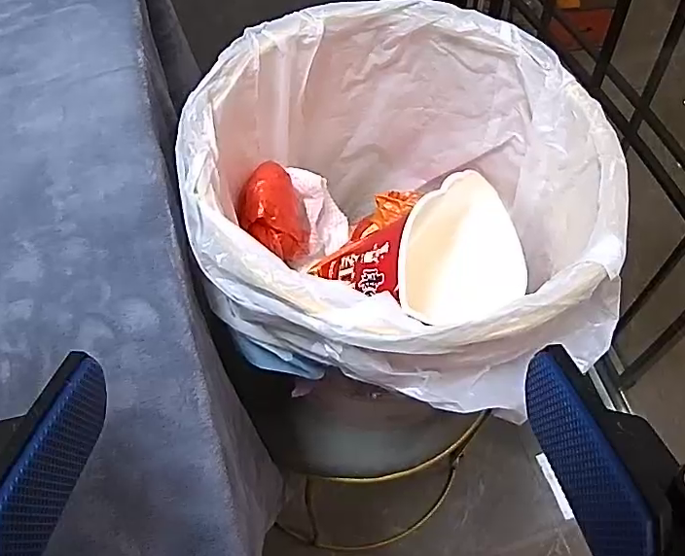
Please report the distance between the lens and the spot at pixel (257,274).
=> That's 27.5 centimetres.
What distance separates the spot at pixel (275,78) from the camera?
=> 37.1 centimetres from the camera.
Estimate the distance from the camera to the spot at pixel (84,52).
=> About 35.3 centimetres.
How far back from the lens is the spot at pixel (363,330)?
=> 26.6 centimetres from the camera.
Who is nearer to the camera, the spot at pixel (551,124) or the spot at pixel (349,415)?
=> The spot at pixel (551,124) is closest.
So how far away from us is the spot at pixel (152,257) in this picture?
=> About 28.1 centimetres from the camera.
